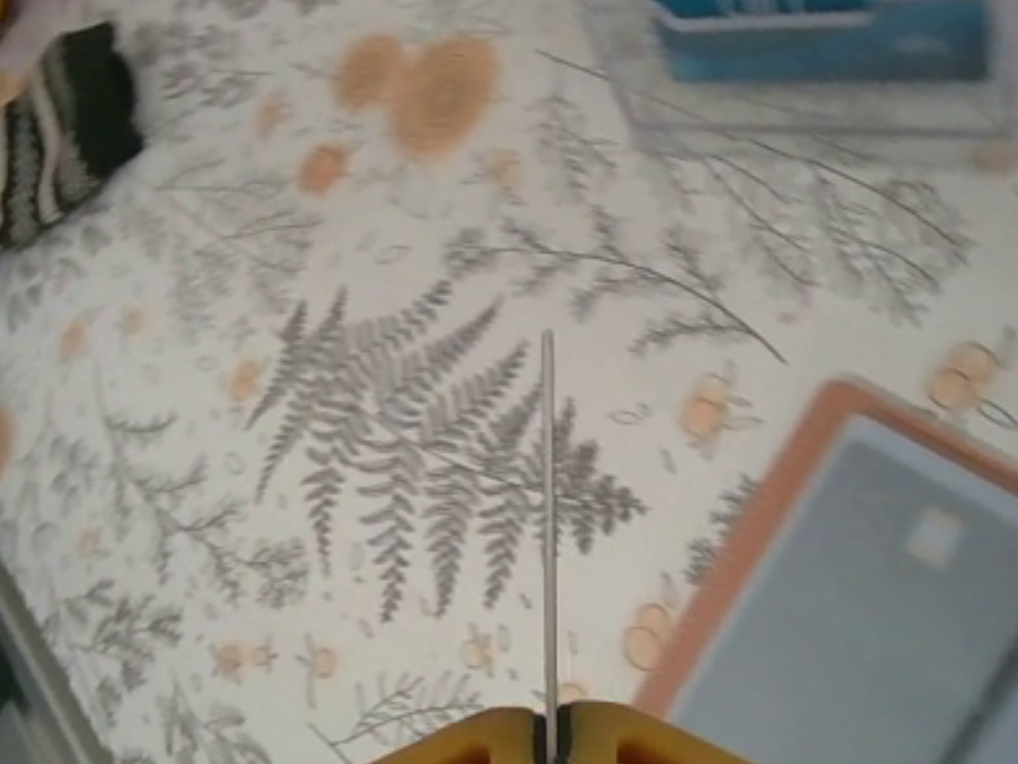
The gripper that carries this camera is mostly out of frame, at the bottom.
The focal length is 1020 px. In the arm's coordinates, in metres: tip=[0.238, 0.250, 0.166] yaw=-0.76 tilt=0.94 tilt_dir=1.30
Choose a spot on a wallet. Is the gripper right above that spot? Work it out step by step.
Wallet: at (1016, 653)
Going straight down, the gripper lands at: (934, 750)
Error right in the picture ≈ 0.017 m
Error up in the picture ≈ 0.018 m
Picture right, in the arm's axes = (cos(yaw), sin(yaw)) = (cos(-0.76), sin(-0.76)) = (0.725, -0.689)
Picture up, in the arm's axes = (-sin(yaw), cos(yaw)) = (0.689, 0.725)
Move = error right × picture right + error up × picture up = 0.017 × (0.725, -0.689) + 0.018 × (0.689, 0.725) = (0.025, 0.001) m
Target = tip + move = (0.238, 0.250) + (0.025, 0.001) = (0.263, 0.251) m
Length of the move = √(0.025² + 0.001²) = 0.025 m
Lined up (within 0.02 m)? 0.025 ≥ 0.02, so no
